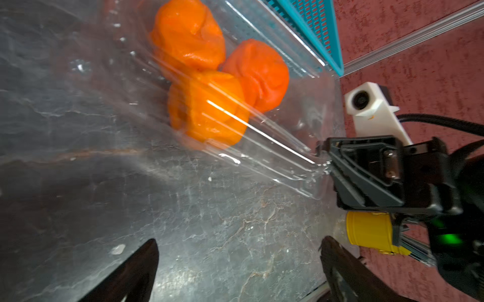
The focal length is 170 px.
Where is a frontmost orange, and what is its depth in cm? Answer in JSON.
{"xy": [187, 37], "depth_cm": 13.8}
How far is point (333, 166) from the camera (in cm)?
16.4
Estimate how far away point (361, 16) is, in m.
0.574
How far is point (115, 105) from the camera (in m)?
0.150
